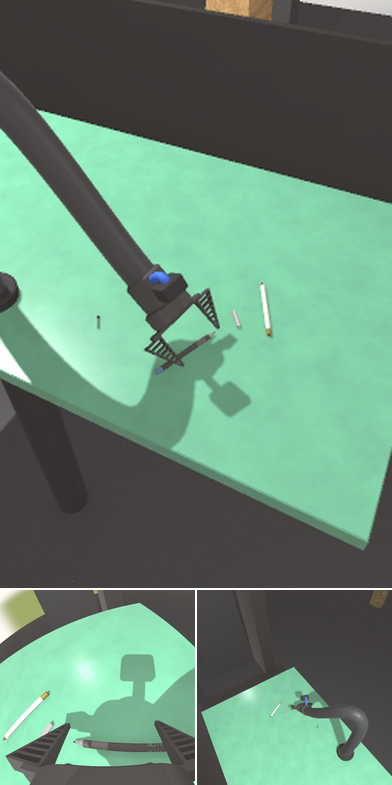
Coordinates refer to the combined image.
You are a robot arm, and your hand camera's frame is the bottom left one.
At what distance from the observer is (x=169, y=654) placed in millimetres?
160

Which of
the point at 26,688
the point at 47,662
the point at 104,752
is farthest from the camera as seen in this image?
the point at 47,662

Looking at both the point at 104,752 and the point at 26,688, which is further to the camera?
the point at 26,688

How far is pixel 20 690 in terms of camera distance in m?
0.218

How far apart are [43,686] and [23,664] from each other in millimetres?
127

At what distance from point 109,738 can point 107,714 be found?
2.7cm

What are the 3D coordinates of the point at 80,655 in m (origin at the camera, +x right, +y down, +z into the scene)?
(-0.031, -0.056, 0.215)

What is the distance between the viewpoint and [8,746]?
0.520ft

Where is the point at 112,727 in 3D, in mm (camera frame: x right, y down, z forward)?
(15, 43, 131)

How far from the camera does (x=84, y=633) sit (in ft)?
0.835

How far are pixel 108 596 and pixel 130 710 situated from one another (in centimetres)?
106.8

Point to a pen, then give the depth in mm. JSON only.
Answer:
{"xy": [122, 746], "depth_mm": 108}

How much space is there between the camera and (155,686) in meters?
0.140

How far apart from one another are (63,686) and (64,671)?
0.031 metres

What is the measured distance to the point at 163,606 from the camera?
1.874 metres

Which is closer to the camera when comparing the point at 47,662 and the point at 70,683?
the point at 70,683

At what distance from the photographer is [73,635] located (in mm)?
264

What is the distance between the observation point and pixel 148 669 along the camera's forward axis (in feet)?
0.513
